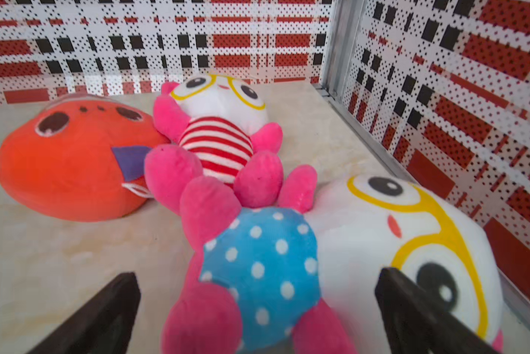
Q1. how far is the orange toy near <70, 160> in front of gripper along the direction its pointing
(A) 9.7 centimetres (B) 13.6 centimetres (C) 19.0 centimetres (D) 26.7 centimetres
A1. A

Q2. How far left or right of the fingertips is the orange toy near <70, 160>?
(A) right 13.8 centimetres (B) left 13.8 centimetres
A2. B

